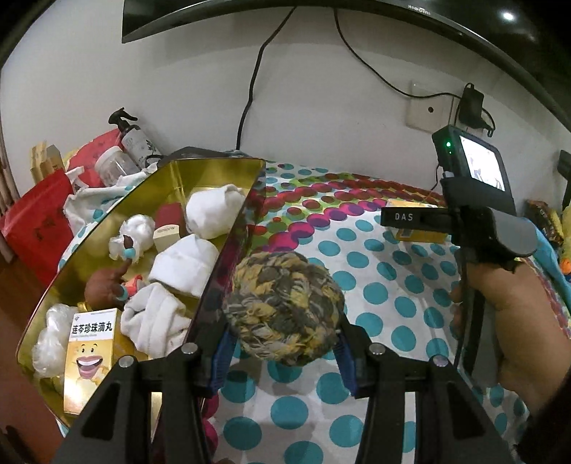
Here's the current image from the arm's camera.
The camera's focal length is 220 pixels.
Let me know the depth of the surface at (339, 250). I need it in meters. 0.236 m.
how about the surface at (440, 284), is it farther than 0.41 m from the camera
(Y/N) N.
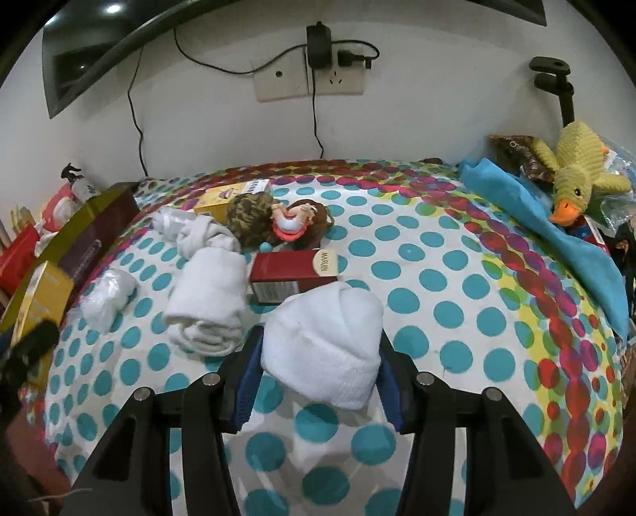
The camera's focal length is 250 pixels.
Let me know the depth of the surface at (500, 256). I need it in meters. 0.193 m.
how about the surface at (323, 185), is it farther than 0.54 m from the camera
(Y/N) N.
